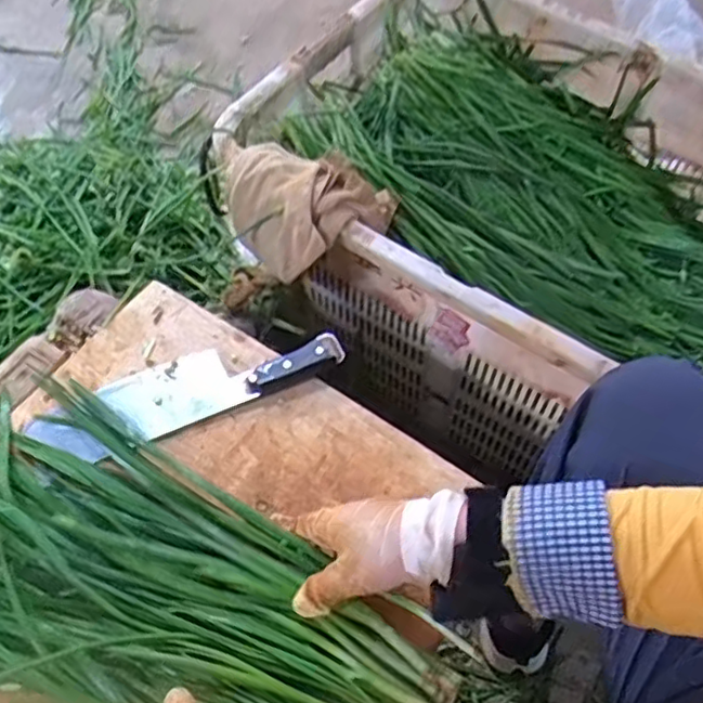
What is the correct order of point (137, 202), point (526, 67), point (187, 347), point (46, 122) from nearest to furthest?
point (187, 347)
point (137, 202)
point (526, 67)
point (46, 122)

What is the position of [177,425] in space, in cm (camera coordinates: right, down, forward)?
(-14.8, 6.6, 58.6)

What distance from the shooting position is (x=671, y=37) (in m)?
1.42

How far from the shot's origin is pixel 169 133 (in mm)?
1340

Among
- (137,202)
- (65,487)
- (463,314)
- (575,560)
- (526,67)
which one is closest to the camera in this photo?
(575,560)

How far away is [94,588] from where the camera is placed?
479 millimetres

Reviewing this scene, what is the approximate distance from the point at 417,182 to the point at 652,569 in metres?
0.60

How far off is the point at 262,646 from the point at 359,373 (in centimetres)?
53.5

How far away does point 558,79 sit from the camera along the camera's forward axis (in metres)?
0.99

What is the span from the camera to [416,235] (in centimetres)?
83.3

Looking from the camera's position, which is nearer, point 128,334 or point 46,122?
point 128,334

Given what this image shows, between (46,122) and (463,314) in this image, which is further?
(46,122)

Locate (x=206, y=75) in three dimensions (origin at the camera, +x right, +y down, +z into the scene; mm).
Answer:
(-281, -524, 1456)

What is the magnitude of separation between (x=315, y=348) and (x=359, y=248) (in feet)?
0.51

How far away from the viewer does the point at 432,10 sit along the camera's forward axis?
3.246 ft

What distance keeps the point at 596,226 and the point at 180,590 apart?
0.70 m

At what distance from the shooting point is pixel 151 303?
66.9 cm

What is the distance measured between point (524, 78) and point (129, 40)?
869mm

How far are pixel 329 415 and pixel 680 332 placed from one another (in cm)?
53.1

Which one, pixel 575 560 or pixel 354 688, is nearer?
pixel 575 560

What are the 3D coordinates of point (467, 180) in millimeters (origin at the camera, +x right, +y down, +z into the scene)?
(144, -202, 885)

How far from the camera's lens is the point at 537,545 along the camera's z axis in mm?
387

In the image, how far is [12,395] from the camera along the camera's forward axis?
609 mm
